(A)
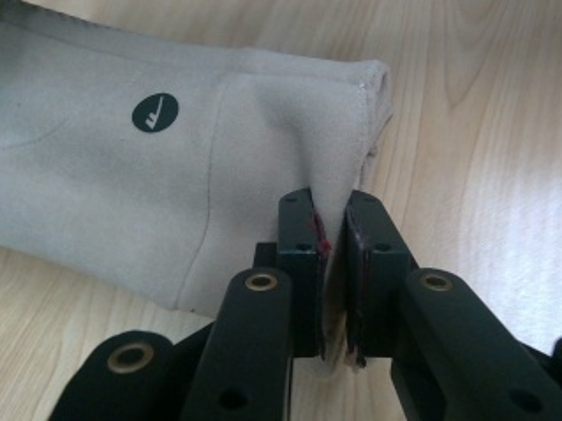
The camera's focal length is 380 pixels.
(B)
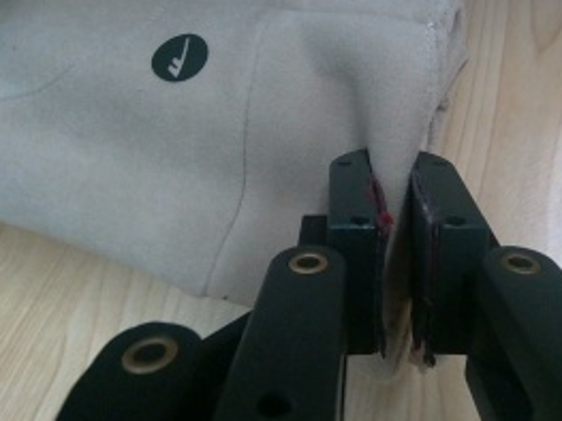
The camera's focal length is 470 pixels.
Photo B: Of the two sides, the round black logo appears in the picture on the left.
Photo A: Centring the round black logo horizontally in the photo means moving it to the right.
